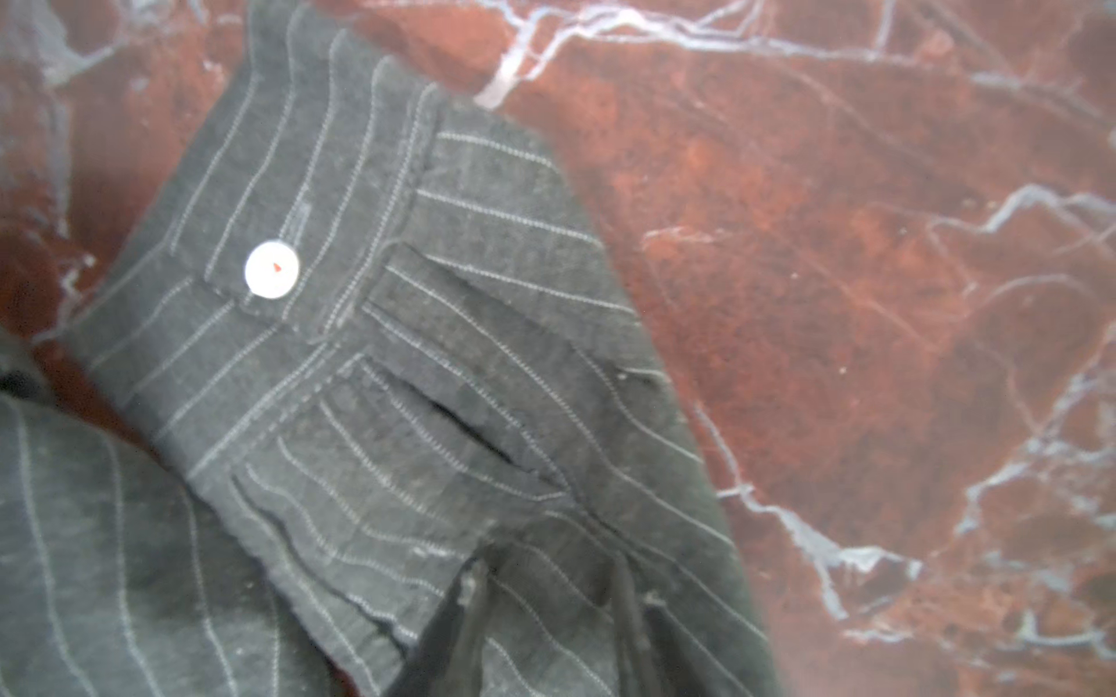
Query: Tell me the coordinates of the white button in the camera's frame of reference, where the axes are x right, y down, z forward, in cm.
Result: (-6.4, -2.0, 9.3)
